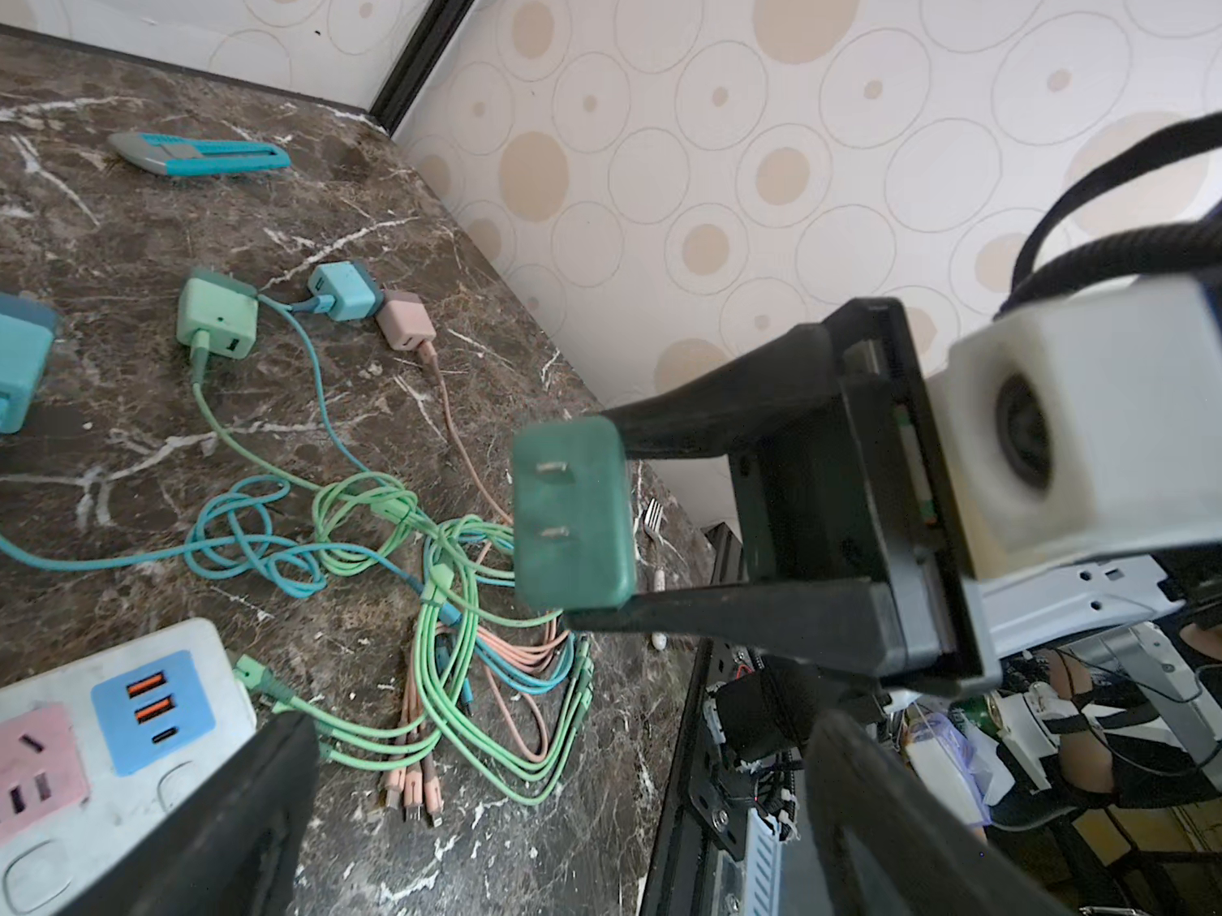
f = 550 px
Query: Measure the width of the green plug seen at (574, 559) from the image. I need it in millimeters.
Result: 26 millimeters
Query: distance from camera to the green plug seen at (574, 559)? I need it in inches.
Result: 4.8 inches
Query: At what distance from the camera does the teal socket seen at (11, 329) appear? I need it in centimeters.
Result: 24.1 centimeters
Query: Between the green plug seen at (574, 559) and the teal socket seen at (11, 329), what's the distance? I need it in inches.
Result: 11.1 inches
